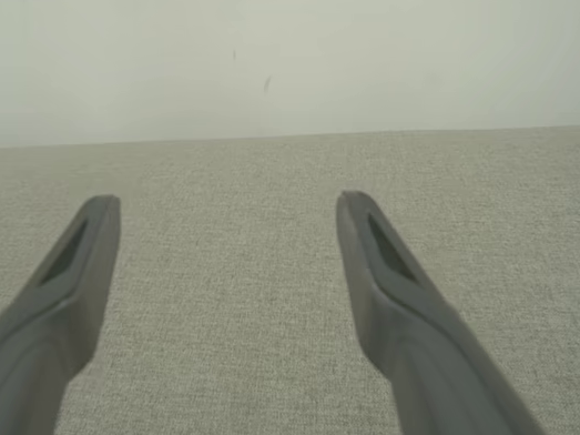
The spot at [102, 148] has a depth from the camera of 47.5 cm.
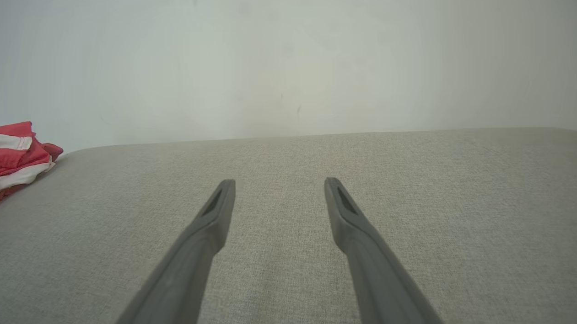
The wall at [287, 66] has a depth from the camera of 48.9 cm.
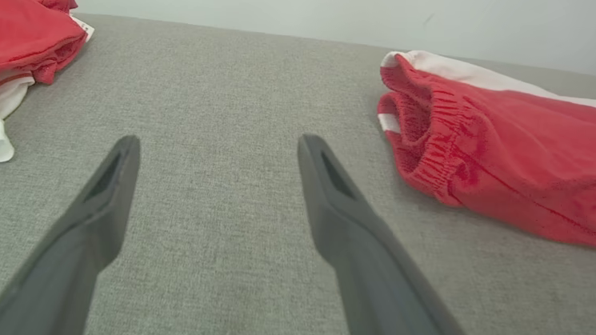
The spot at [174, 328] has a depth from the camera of 17.5 cm.
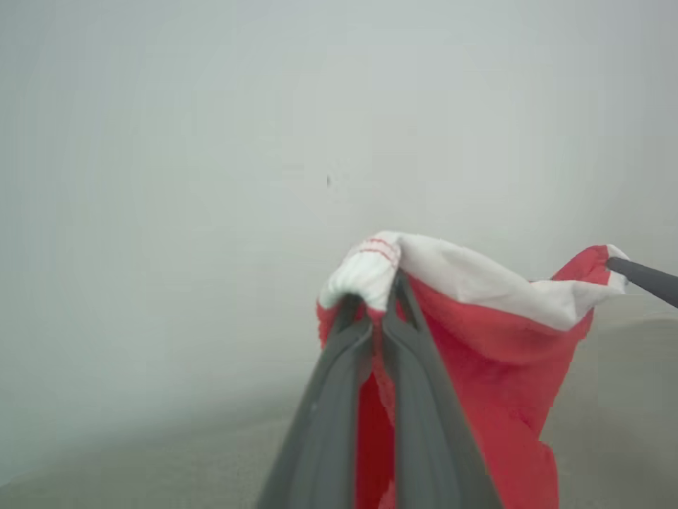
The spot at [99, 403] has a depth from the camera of 46.0 cm.
